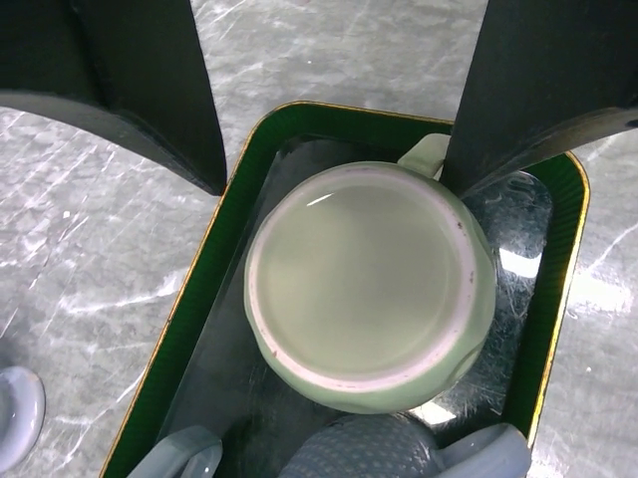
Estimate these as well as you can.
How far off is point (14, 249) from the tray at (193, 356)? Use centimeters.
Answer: 20
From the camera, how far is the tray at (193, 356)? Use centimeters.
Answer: 23
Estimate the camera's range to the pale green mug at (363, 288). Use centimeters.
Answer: 10
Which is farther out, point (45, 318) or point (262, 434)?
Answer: point (45, 318)
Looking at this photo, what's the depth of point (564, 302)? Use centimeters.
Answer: 16
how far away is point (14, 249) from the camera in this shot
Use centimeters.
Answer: 31
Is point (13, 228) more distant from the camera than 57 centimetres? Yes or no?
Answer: no
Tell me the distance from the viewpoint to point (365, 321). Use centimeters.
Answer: 10
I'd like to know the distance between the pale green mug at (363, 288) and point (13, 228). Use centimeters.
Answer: 34
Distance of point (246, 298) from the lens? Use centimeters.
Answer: 11
